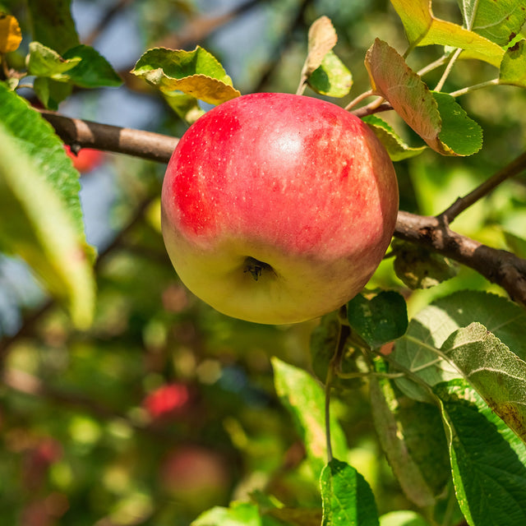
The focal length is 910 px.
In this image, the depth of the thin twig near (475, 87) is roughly 317 mm.
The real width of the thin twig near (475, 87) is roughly 2 mm.
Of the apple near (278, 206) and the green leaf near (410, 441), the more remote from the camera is the green leaf.
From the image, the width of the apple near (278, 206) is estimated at 76 mm.
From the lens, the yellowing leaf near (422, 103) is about 291 mm away.
